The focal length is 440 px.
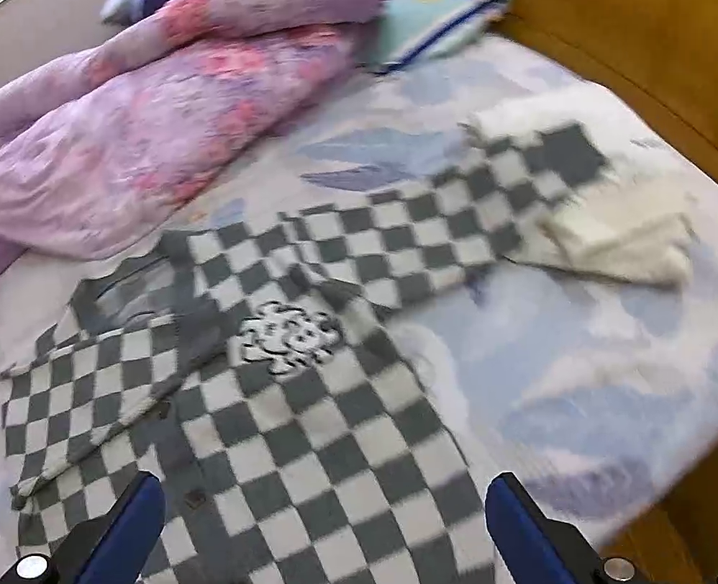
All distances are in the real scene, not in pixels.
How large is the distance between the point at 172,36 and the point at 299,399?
72.8cm

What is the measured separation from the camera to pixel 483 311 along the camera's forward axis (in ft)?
1.76

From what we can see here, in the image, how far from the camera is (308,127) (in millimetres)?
792

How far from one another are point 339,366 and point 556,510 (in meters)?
0.29

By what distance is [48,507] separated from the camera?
426 mm

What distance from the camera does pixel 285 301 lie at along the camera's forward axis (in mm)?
558

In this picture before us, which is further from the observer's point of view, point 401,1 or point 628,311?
point 401,1

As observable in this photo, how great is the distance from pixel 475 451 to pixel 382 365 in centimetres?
14.1

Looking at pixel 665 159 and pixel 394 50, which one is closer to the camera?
pixel 665 159

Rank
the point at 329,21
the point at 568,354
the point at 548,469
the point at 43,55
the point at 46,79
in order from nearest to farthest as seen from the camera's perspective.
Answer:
the point at 548,469, the point at 568,354, the point at 329,21, the point at 46,79, the point at 43,55

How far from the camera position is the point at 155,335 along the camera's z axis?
560mm

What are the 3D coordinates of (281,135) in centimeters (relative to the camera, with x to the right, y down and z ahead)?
(-13.8, -29.7, 78.9)

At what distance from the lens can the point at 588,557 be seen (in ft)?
0.23

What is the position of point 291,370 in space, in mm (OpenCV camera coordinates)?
(-78, 89, 499)

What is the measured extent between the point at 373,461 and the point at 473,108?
64.9cm

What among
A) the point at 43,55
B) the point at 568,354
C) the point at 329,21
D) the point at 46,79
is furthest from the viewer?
the point at 43,55

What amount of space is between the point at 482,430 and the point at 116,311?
0.54 meters

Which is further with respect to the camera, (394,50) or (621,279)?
(394,50)

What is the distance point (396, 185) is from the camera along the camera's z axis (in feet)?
2.23

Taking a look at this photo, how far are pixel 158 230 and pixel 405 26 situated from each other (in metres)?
0.68

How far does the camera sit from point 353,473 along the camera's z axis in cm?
43.2

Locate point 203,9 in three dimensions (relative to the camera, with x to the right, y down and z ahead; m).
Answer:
(-0.266, -0.533, 0.659)

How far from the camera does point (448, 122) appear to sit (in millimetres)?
750
